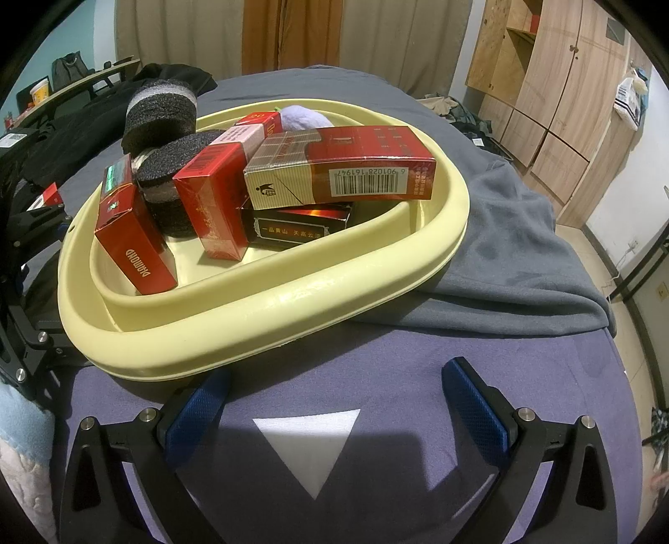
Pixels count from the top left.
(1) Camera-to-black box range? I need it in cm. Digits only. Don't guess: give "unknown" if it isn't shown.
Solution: 14.0
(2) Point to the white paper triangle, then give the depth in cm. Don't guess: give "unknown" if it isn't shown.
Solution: (310, 444), 10.6 centimetres
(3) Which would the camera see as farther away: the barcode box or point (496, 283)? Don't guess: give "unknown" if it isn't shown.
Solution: point (496, 283)
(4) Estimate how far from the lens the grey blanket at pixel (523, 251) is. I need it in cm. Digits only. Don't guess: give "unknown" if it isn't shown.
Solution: 16.5
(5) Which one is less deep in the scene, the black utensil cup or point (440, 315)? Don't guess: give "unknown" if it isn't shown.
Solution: unknown
